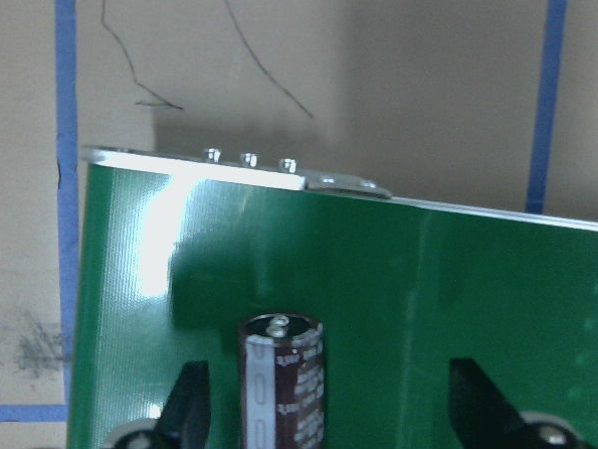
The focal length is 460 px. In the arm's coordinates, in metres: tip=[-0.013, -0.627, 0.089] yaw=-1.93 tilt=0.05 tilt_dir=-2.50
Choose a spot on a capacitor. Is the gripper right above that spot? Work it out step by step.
Capacitor: at (283, 379)
Where the gripper would land: (325, 371)
Gap right in the picture ≈ -0.015 m
Gap up in the picture ≈ 0.000 m
Picture right, in the arm's axes = (cos(yaw), sin(yaw)) = (cos(-1.93), sin(-1.93)) = (-0.352, -0.936)
Picture up, in the arm's axes = (-sin(yaw), cos(yaw)) = (0.936, -0.352)
Move = gap right × picture right + gap up × picture up = -0.015 × (-0.352, -0.936) + 0.000 × (0.936, -0.352) = (0.005, 0.014) m
Goal = tip + move = (-0.013, -0.627) + (0.005, 0.014) = (-0.008, -0.613) m
Distance to move = √(0.005² + 0.014²) = 0.015 m
Lined up (within 0.02 m)? 0.015 < 0.02, so yes
